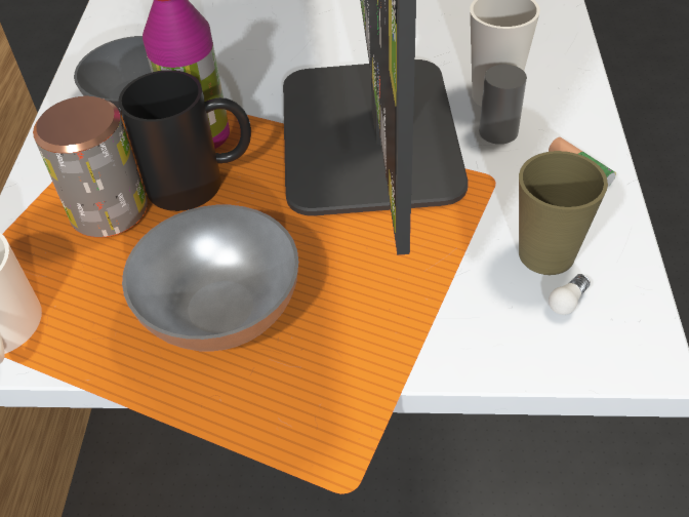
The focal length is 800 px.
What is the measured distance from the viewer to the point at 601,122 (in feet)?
2.64

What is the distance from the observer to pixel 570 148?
29.65 inches

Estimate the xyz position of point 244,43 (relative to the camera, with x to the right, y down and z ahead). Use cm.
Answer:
(-11.6, -25.0, 92.7)

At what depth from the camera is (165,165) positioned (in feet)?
2.31

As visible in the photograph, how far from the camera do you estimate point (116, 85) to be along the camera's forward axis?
87.5cm

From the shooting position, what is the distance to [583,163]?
643 millimetres

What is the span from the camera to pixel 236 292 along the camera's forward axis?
2.207 ft

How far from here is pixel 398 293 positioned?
0.67 metres

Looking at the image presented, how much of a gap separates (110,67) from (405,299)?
0.45 meters

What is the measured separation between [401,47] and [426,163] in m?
0.37

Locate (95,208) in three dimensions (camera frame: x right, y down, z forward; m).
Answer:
(-0.219, -0.044, 0.696)

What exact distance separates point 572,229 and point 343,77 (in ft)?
1.11

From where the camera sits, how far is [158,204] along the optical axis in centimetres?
74.8

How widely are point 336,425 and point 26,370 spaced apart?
256mm

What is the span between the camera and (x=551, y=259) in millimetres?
658

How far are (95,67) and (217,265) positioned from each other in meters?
0.32

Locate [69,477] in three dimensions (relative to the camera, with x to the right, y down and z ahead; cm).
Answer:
(-52.1, 41.5, 149.7)
